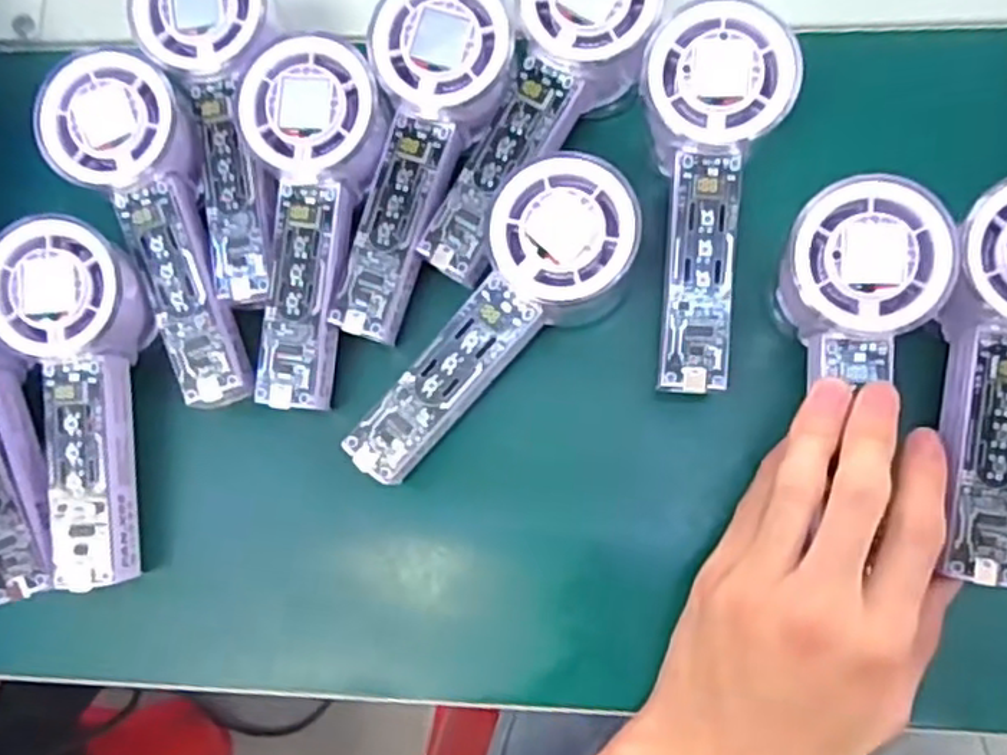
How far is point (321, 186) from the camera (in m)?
0.330
